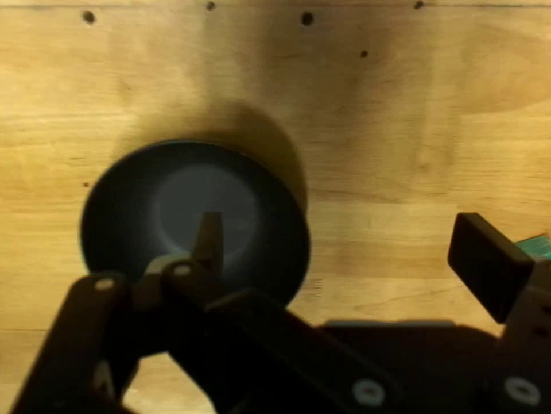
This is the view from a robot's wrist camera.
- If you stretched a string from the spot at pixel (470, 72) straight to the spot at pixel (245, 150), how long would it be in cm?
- 18 centimetres
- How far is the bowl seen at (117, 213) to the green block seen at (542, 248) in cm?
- 37 centimetres
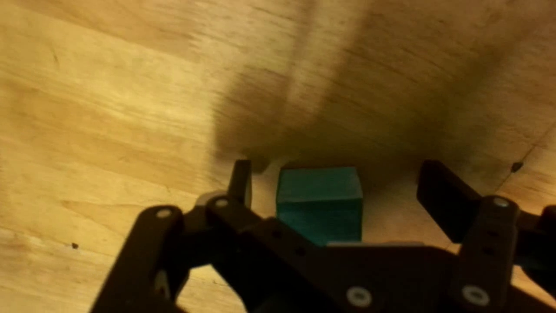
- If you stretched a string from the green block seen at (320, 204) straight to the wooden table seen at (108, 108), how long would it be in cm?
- 12 centimetres
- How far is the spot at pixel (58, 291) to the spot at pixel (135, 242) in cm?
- 21 centimetres
